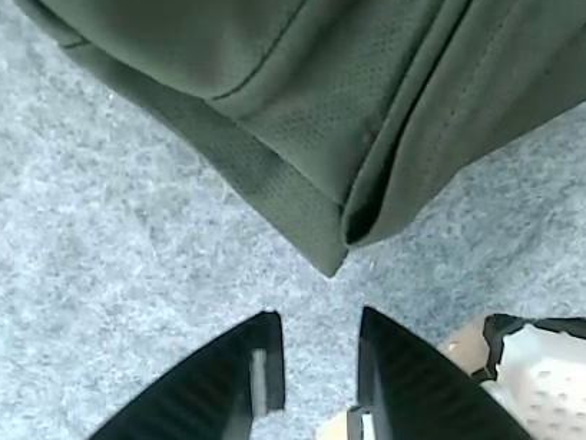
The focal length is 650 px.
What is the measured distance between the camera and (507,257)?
0.188 m

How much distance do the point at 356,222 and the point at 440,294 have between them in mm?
54

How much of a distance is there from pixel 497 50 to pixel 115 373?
5.27 inches

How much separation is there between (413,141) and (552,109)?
0.119ft

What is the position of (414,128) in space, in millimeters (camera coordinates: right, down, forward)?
(27, -20, 140)

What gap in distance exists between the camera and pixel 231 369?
113 mm

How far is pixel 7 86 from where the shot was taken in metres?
0.131

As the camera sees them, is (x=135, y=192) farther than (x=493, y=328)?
No

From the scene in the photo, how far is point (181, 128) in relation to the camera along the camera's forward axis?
5.48 inches

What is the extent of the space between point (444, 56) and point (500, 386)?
12.7cm

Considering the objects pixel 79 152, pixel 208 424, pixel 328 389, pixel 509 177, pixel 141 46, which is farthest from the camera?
pixel 328 389

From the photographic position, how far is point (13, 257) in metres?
0.157

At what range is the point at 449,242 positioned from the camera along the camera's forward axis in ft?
0.591

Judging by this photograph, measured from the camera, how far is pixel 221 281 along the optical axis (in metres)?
0.173

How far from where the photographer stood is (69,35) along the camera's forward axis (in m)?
0.124

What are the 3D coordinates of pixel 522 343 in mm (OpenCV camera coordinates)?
(74, 40, 205)

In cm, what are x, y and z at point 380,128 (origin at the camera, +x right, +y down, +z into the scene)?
(1.9, -2.0, 14.2)

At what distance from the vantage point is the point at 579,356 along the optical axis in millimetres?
207

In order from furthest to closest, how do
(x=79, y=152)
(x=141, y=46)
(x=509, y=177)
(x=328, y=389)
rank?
(x=328, y=389) → (x=509, y=177) → (x=79, y=152) → (x=141, y=46)

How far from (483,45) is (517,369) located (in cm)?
11.6

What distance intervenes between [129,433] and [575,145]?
131mm

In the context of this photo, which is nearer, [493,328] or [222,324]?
[222,324]
